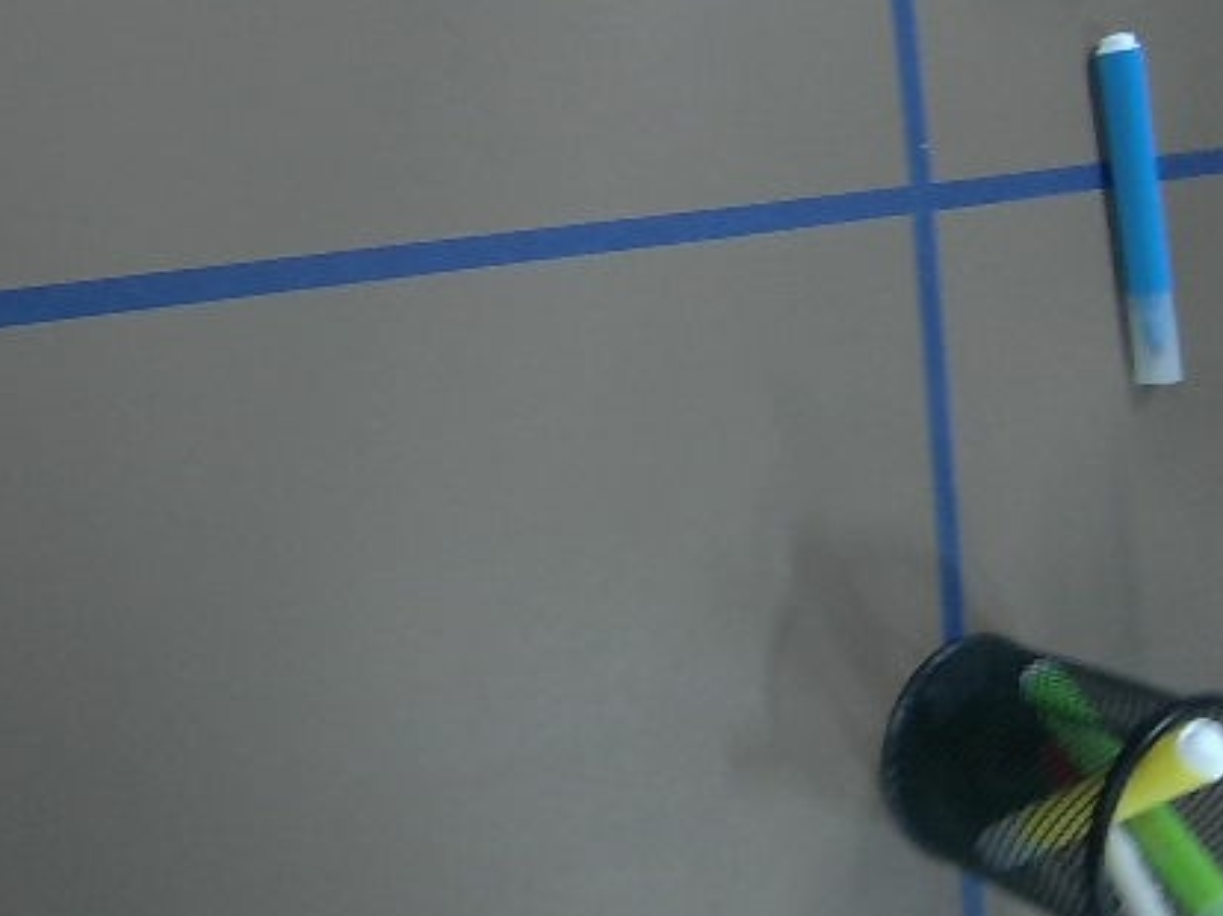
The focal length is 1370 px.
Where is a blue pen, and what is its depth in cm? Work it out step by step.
Position in the image: (1115, 60)
Endpoints: (1116, 33), (1161, 382)
Size in the image = √((1161 − 1116)² + (382 − 33)²) = 352 px
True size ≈ 13.2 cm
Distance from the camera = focal length × true size ÷ size in the image = 1370 × 13.2 ÷ 352 = 51.4 cm
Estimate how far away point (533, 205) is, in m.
0.43
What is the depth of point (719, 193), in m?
0.46
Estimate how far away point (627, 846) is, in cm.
44.3
